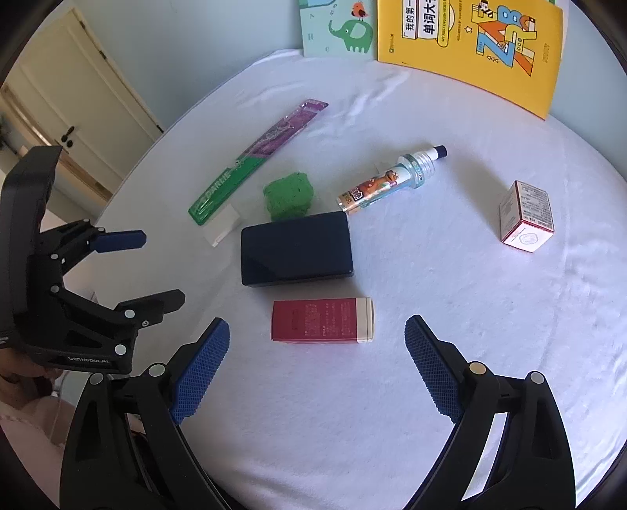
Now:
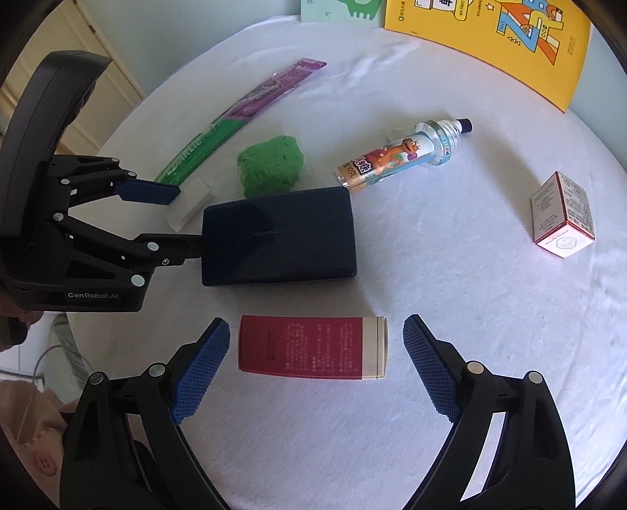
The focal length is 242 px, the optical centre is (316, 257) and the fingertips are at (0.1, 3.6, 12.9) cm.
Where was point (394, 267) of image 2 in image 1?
[381, 268]
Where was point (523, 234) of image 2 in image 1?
[490, 235]
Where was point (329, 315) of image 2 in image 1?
[333, 297]
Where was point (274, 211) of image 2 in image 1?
[293, 230]
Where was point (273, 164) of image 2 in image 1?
[291, 195]
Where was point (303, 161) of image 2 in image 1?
[313, 192]
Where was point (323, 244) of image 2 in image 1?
[328, 252]
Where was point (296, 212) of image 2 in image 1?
[309, 230]
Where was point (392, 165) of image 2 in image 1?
[378, 192]
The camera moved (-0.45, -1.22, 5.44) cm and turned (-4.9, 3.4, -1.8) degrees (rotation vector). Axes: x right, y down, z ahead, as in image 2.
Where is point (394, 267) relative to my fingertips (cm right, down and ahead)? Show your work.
Match in image 1: (381, 268)
Lens distortion: small
With the camera's turn undone = (381, 268) rotated by (4.9, -3.4, 1.8) degrees = (366, 249)
Shift in x = 366 − 394 = -28 px
Pixels from centre = 366 − 316 = 50 px
Depth = (focal length × move right − pixels from centre × move ahead) / shift = (242 × (-0.45) − 50 × 5.44) / (-28) = (-108.9 − 272) / (-28) = -380.9 / (-28) = 13.6 cm
Right of the camera ≈ 4.6 cm
Down from the camera ≈ 0.6 cm
Offset = (right, down, depth) − fingertips = (4.6, 0.6, 13.6) − (0.1, 3.6, 12.9) = (4.5, -3.0, 0.7) cm
Is that point where the fingertips would close? no
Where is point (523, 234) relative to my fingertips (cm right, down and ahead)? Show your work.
Match in image 1: (490, 235)
Lens distortion: too large to triangulate
Estimated depth ≈ 12.6 cm
Right of the camera ≈ 15.0 cm
Down from the camera ≈ -1.7 cm
Offset = (right, down, depth) − fingertips = (15.0, -1.7, 12.6) − (0.1, 3.6, 12.9) = (14.9, -5.3, -0.3) cm
Is that point where the fingertips would close? no
